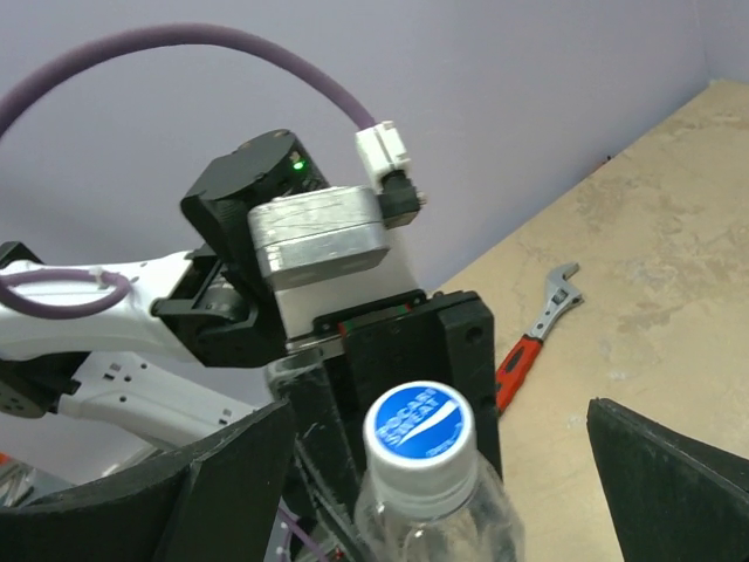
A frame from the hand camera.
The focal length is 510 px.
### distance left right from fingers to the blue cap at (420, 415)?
Left by 0.2 inches.

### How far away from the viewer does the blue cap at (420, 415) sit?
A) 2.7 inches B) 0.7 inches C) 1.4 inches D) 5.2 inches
D)

